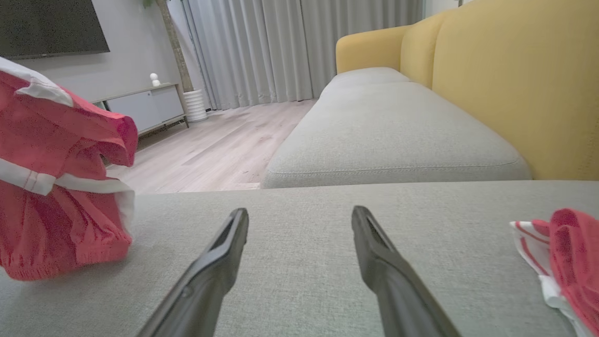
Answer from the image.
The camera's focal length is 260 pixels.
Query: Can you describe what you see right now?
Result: I see a living room from just above a grey sofa seat, with red and white fabric items to the left and right of my open gripper, a yellow backrest, and a screen, low cabinet and grey curtains beyond.
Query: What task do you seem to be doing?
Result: Possibly tidying or folding clothes
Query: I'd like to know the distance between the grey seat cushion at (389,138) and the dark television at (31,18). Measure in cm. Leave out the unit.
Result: 262.7
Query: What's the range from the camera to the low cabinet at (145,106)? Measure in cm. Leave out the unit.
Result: 240.5
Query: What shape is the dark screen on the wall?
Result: Rectangular
